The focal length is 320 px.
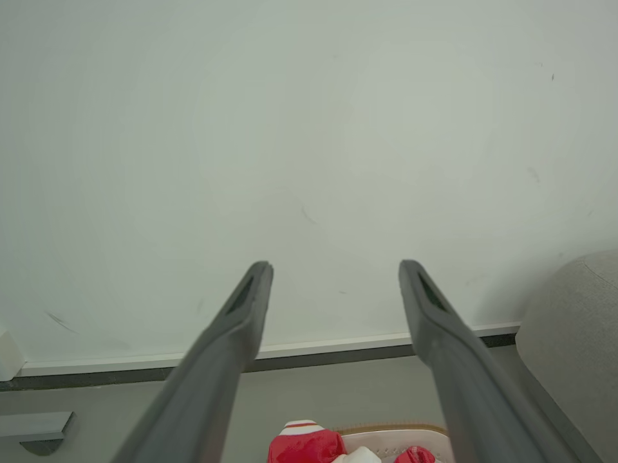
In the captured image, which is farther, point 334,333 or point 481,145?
point 334,333

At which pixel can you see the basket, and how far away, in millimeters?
[394, 433], 426 millimeters

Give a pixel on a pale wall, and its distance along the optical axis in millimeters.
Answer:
(328, 128), 494 millimeters

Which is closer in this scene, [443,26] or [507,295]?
[443,26]

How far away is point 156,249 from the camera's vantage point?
555mm

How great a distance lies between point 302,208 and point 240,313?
468 millimetres

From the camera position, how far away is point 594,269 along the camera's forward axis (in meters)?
0.466

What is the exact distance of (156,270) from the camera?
1.873ft

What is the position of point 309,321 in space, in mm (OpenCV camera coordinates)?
(1, 191, 656)

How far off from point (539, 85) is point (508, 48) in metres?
0.085

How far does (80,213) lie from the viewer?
518mm

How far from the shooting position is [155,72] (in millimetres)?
446

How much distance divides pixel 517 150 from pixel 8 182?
32.72 inches

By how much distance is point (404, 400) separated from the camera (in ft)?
2.031

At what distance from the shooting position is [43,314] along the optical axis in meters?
0.589

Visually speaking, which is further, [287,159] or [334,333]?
[334,333]

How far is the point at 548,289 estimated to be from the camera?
1.724ft

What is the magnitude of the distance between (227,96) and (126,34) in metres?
0.144

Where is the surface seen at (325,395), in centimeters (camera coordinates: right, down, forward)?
(3.4, 34.3, 63.8)
